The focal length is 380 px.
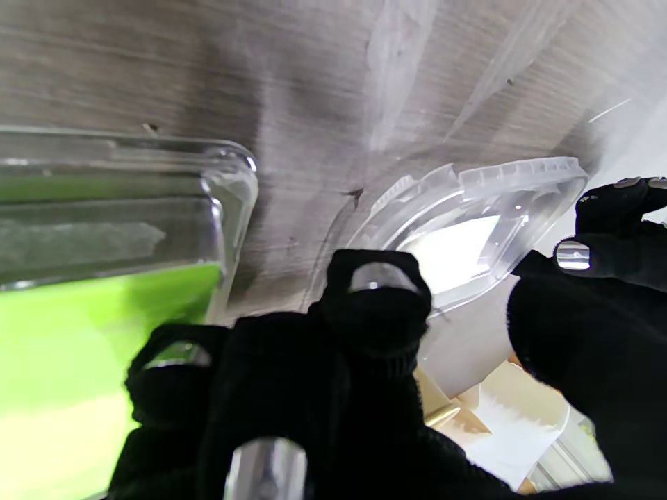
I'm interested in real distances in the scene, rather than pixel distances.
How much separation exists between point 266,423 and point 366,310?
0.023 meters

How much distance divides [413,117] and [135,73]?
0.266 ft

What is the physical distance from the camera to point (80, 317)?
0.078 metres

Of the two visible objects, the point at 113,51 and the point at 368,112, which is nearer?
the point at 113,51

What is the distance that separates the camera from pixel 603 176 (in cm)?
27.7

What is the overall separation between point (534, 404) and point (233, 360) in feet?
3.006

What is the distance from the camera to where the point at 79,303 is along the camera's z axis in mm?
76

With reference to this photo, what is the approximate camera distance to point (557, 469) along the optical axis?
0.749 m

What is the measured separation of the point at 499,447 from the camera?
0.754 meters

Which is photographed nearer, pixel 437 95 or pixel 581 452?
pixel 437 95

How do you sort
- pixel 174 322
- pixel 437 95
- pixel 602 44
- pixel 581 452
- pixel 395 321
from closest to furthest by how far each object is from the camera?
pixel 395 321 < pixel 174 322 < pixel 437 95 < pixel 602 44 < pixel 581 452

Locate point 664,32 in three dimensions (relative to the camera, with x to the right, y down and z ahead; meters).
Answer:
(0.150, -0.099, 0.170)

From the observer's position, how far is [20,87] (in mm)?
62

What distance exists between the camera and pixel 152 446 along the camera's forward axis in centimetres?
6.0

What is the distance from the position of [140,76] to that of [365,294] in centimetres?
5.9

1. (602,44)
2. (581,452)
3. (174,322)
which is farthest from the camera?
(581,452)

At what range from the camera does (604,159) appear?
0.248 m

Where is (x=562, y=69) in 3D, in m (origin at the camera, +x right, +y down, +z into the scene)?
(0.088, -0.070, 0.147)

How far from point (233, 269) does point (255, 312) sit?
1.44 inches

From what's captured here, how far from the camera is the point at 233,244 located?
11.3 centimetres

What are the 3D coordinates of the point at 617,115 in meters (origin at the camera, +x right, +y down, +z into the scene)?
(0.156, -0.074, 0.209)

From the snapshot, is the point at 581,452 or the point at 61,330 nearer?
the point at 61,330

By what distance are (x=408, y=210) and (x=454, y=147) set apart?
0.116 ft
